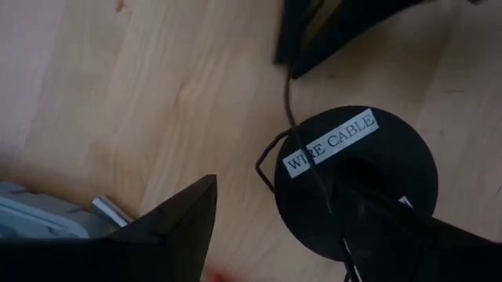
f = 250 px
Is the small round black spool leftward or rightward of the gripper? Confirmed: right.
